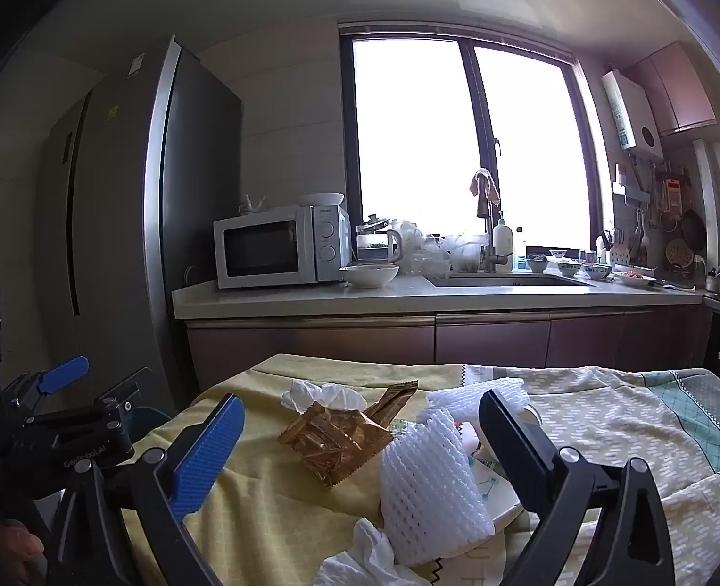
the spot at [383, 102] camera depth (centimetres) ... 124
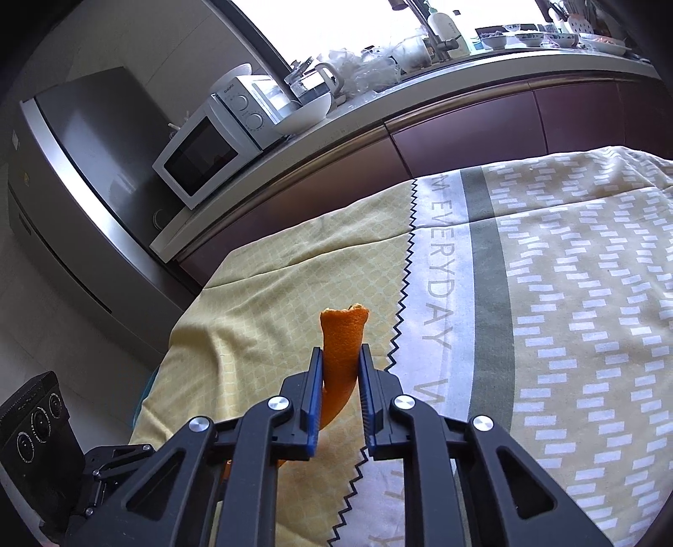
the spot at [533, 347] camera depth (centimetres) ... 10
